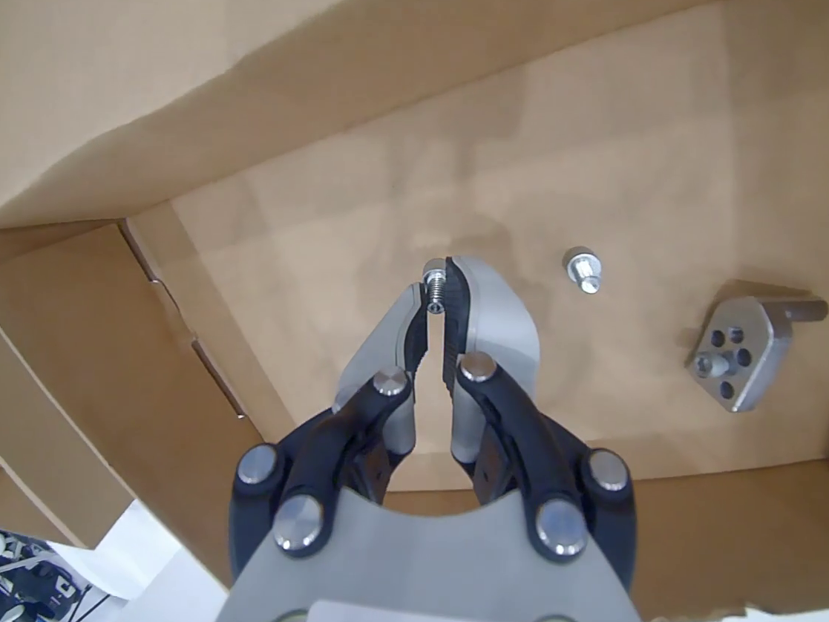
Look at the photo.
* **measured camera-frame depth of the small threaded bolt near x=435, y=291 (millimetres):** 123
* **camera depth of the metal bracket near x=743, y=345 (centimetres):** 13
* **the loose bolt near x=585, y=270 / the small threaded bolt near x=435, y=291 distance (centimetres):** 6
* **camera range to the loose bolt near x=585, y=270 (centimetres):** 14
